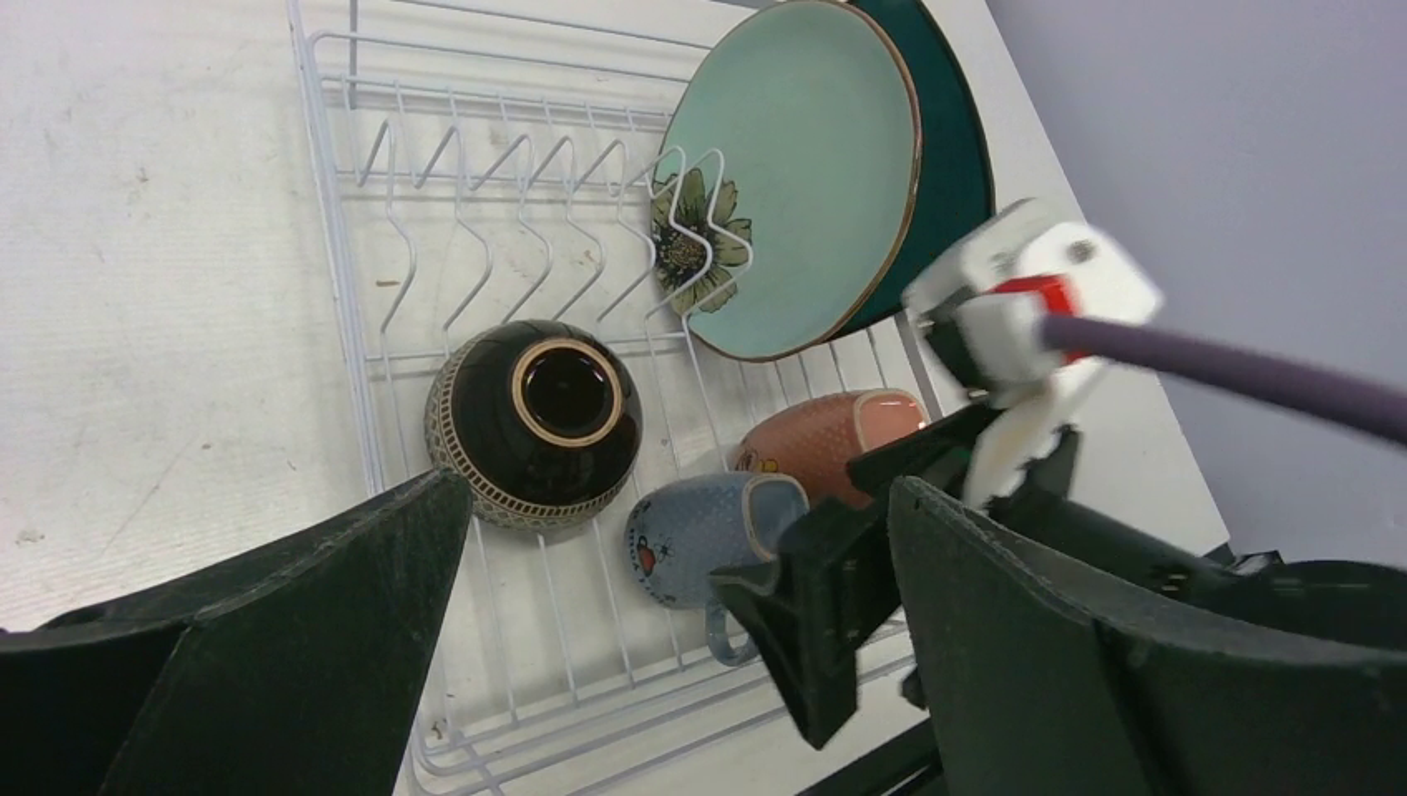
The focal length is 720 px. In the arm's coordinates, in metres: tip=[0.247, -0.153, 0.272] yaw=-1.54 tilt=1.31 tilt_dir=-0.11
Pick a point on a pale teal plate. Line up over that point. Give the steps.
Pale teal plate: pixel (797, 183)
Going straight down, the gripper lands at: (453, 613)
Error right in the picture ≈ 0.133 m
Error up in the picture ≈ 0.228 m
Picture right, in the arm's axes = (cos(yaw), sin(yaw)) = (cos(-1.54), sin(-1.54)) = (0.031, -1.000)
Picture up, in the arm's axes = (-sin(yaw), cos(yaw)) = (1.000, 0.031)
Move = error right × picture right + error up × picture up = 0.133 × (0.031, -1.000) + 0.228 × (1.000, 0.031) = (0.232, -0.126) m
Target = tip + move = (0.247, -0.153) + (0.232, -0.126) = (0.479, -0.279) m
Length of the move = √(0.232² + (-0.126)²) = 0.264 m
Already lined up (within 0.02 m)? 0.264 ≥ 0.02, so no
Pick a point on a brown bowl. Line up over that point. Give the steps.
Brown bowl: pixel (535, 423)
Going straight down, the gripper lands at: (453, 613)
Error right in the picture ≈ 0.010 m
Error up in the picture ≈ 0.074 m
Picture right, in the arm's axes = (cos(yaw), sin(yaw)) = (cos(-1.54), sin(-1.54)) = (0.031, -1.000)
Picture up, in the arm's axes = (-sin(yaw), cos(yaw)) = (1.000, 0.031)
Move = error right × picture right + error up × picture up = 0.010 × (0.031, -1.000) + 0.074 × (1.000, 0.031) = (0.074, -0.008) m
Target = tip + move = (0.247, -0.153) + (0.074, -0.008) = (0.321, -0.161) m
Length of the move = √(0.074² + (-0.008)²) = 0.074 m
Already lined up (within 0.02 m)? 0.074 ≥ 0.02, so no
